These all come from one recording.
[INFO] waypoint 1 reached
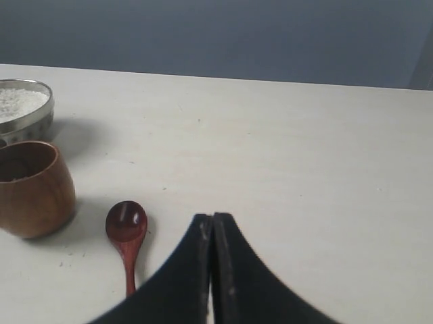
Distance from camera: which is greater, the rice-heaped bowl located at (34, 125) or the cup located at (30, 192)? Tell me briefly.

Farther: the rice-heaped bowl

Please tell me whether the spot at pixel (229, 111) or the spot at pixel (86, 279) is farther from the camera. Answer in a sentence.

The spot at pixel (229, 111), it's more distant.

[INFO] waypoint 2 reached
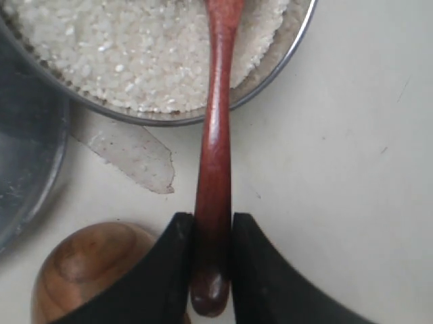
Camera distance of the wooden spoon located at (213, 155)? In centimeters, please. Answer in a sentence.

The depth is 11.4 centimetres.

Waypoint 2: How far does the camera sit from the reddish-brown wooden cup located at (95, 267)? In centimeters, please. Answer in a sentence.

It's roughly 16.0 centimetres from the lens.

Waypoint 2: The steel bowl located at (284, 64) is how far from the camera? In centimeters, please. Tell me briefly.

Approximately 15.6 centimetres.

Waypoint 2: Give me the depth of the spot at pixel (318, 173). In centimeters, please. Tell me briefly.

28.9 centimetres.

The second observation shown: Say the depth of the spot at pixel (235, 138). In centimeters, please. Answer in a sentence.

The spot at pixel (235, 138) sits about 23.8 centimetres away.

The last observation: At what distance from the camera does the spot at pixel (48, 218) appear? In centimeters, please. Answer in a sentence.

The camera is 19.4 centimetres from the spot at pixel (48, 218).

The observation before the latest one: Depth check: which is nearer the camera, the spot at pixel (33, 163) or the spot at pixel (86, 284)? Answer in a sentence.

It looks like the spot at pixel (86, 284) is nearer.

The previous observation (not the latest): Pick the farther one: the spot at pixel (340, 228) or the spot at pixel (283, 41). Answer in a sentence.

I think the spot at pixel (283, 41).

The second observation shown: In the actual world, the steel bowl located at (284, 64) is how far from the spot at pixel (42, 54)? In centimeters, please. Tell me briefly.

Best guess: 10.1 centimetres.

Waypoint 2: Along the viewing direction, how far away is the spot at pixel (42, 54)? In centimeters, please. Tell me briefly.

12.2 centimetres.

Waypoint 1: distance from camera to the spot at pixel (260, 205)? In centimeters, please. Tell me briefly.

38.0 centimetres.

